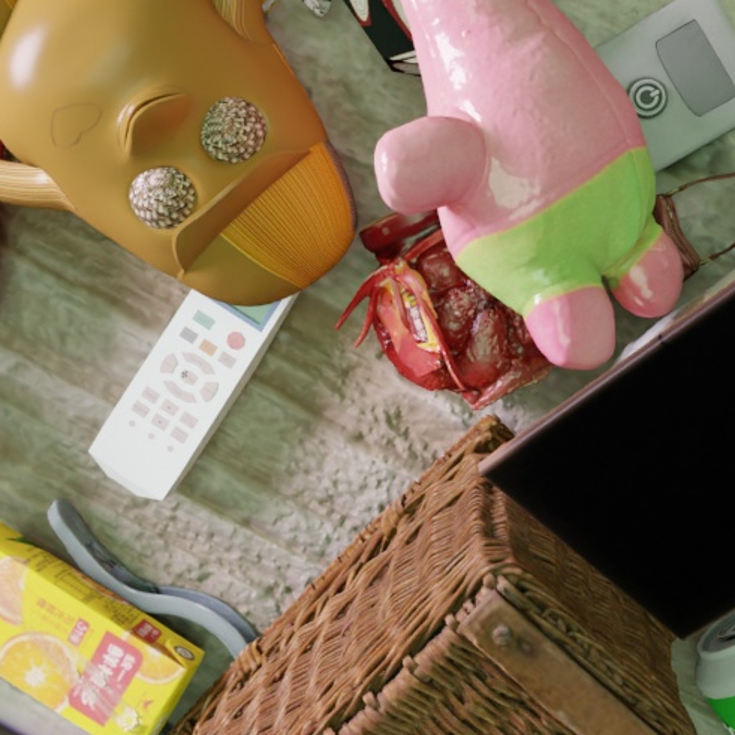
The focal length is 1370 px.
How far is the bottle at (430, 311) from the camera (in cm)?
70.0
